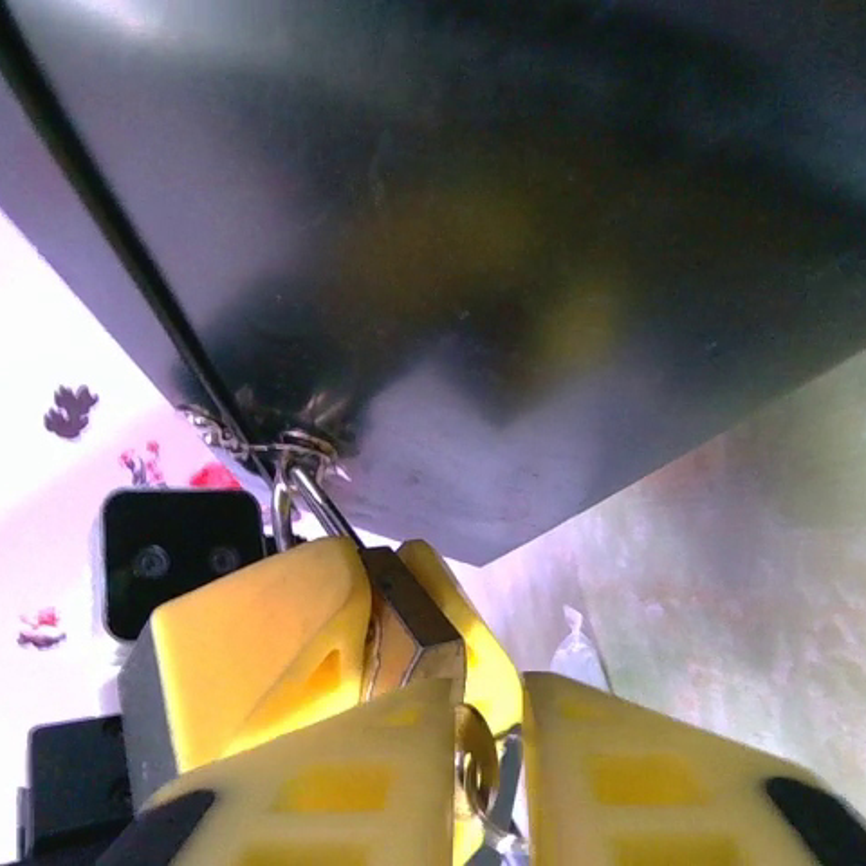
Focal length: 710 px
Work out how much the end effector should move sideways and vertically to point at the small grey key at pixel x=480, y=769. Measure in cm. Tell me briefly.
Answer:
0.1 centimetres to the left and 2.9 centimetres down.
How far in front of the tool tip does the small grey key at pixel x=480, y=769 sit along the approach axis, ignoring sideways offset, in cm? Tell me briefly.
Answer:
Approx. 1.5 centimetres.
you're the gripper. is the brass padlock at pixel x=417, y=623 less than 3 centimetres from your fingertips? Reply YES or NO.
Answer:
YES
